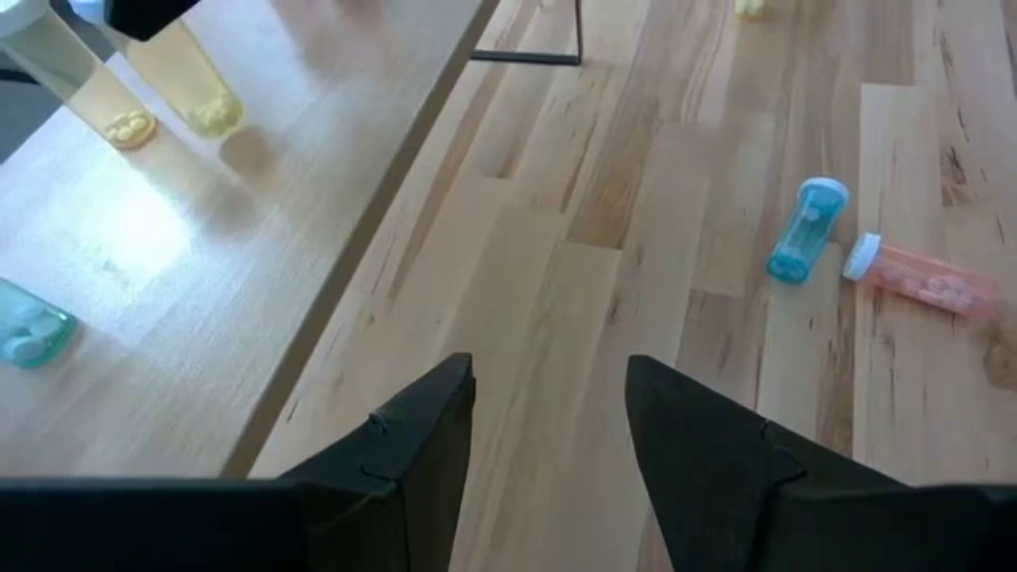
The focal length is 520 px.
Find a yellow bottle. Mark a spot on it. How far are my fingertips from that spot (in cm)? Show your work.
Where the fingertips would meet: at (559, 380), depth ≈ 11.0 cm
Yellow bottle: at (40, 42), depth ≈ 18.9 cm
Forward = object depth - fingertip depth = 18.9 - 11.0 = 7.9 cm
Right of the fingertips ≈ -18.5 cm
Down from the fingertips ≈ -11.1 cm
Straight-line distance = sqrt(forward^2 + right^2 + down^2) = sqrt(7.9^2 + (-18.5)^2 + (-11.1)^2) = 23.0 cm
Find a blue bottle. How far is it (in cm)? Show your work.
Location: (823, 196)
Opposite edges: (779, 278), (831, 180)
Span in the image = sqrt((831 - 779)^2 + (278 - 180)^2) = 111 px
True span ≈ 6.5 cm
Depth = focal length * true span / span in the image = 520 * 6.5 / 111 = 30.5 cm
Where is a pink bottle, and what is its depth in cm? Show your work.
Location: (958, 291)
Opposite edges: (916, 297), (929, 259)
Span in the image = sqrt((929 - 916)^2 + (297 - 259)^2) = 40 px
True span ≈ 2.1 cm
Depth = focal length * true span / span in the image = 520 * 2.1 / 40 = 27.3 cm
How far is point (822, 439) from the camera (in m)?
0.25
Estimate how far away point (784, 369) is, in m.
0.27
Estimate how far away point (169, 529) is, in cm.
3.4
